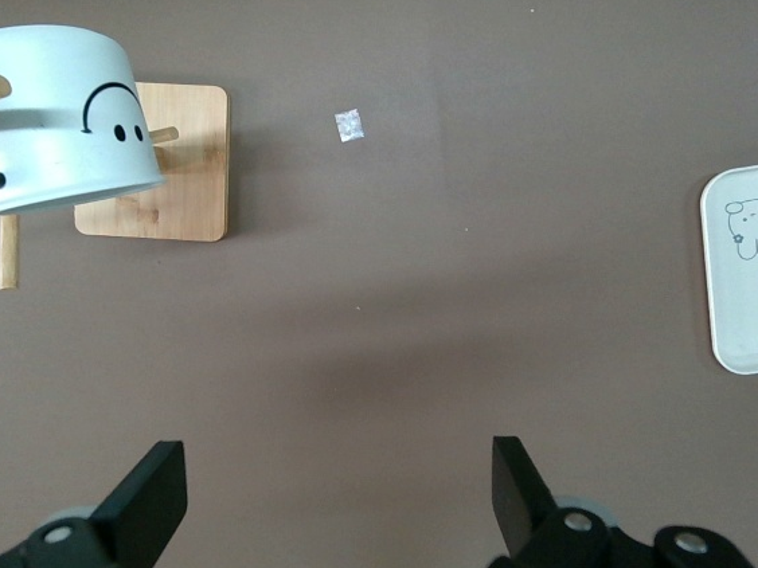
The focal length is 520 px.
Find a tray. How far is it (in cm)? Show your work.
Location: (749, 204)
Edges: (750, 167), (750, 372)
Apparent size = 372 - 167 = 205 px
Real size: about 21.8 cm
Depth = focal length * real size / apparent size = 520 * 21.8 / 205 = 55.3 cm
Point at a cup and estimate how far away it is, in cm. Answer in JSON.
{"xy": [65, 141], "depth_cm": 26.6}
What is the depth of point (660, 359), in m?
0.56
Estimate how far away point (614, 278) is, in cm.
55.0
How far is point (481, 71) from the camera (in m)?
0.53
